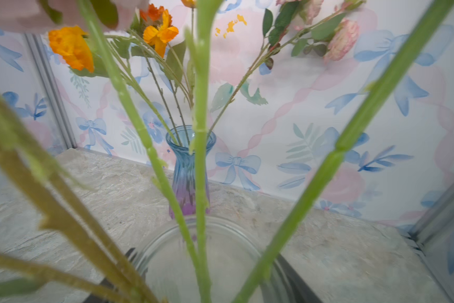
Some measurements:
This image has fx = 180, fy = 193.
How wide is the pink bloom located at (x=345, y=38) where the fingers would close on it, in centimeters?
4 cm

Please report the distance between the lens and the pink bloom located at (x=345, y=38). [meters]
0.31 m

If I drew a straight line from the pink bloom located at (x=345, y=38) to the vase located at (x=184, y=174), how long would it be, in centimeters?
38 cm

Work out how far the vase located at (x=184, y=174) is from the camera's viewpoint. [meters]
0.38 m

